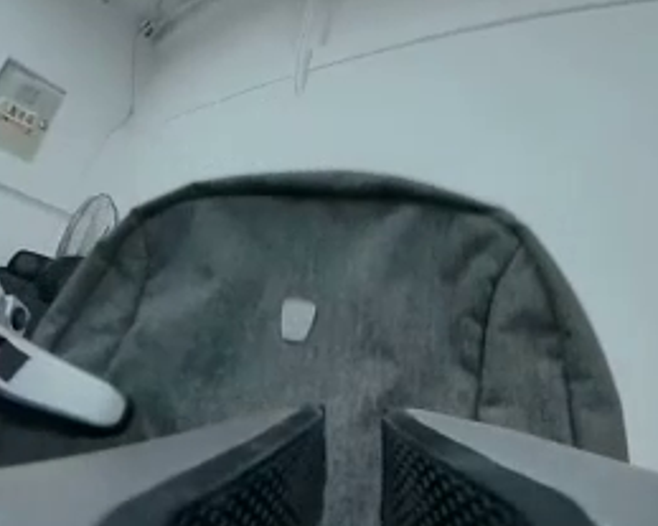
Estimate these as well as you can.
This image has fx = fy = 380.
What is the range offset of the point at (29,143) behind the point at (44,283)? Use a full sentence. -> Behind the point at (44,283), at a greater camera distance, sits the point at (29,143), by 108 centimetres.
I wonder if the point at (405,11) is further away from the camera than the point at (31,100). Yes or no? -> no
Please tell me the depth of the point at (425,143) as seen from the camera. Use a full sentence. -> The z-distance from the camera to the point at (425,143) is 101 centimetres.
how far away is the point at (54,240) from the camera in this shot
Use a full sentence. -> From the viewpoint of this photo, the point at (54,240) is 216 centimetres away.
What is the distance between the camera and the point at (19,161)? Use a full sentence. -> The point at (19,161) lies at roughly 193 centimetres from the camera.
How far from the point at (405,11) is the point at (44,283)? Use a full sentence. -> A straight line from the point at (44,283) to the point at (405,11) would be 143 centimetres long.
